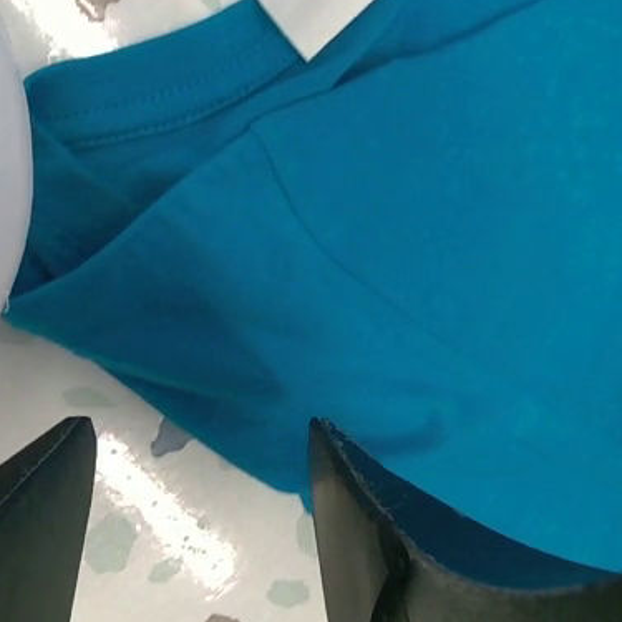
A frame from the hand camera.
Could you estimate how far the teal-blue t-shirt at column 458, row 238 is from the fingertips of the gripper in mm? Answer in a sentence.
Measured at the fingertips, my distance to the teal-blue t-shirt is 93 mm.
